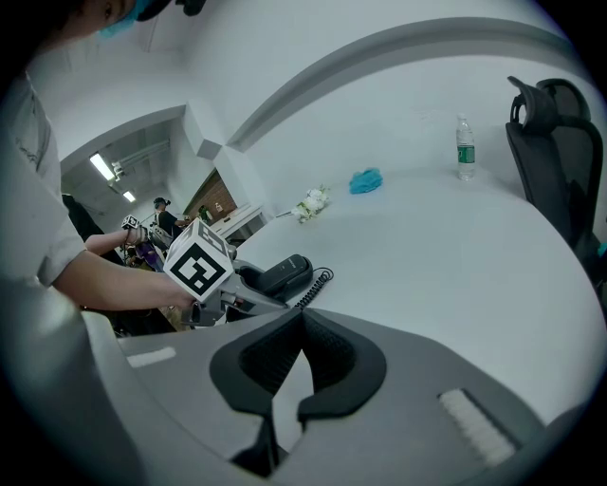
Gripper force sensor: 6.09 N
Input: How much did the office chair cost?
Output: Can't tell from the photo
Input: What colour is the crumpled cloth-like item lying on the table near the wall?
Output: Blue
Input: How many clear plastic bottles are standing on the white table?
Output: There is one clear plastic bottle on the table.
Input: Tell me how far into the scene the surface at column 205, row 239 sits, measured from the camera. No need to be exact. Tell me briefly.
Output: 0.16 metres, roughly.
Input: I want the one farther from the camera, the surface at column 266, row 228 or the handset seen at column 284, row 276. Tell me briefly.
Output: Looks like the surface at column 266, row 228.
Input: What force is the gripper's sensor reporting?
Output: The gripper's force sensor reads 6.09 N.
